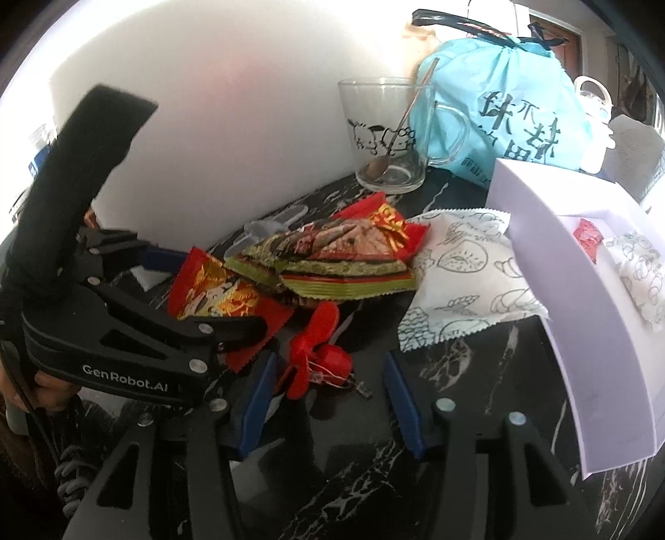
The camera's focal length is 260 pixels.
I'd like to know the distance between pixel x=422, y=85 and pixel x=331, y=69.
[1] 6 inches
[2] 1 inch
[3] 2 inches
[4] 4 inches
4

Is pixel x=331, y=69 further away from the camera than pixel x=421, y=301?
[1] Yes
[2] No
1

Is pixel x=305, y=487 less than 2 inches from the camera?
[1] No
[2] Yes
1

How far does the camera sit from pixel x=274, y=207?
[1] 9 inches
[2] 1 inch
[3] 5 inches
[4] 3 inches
1

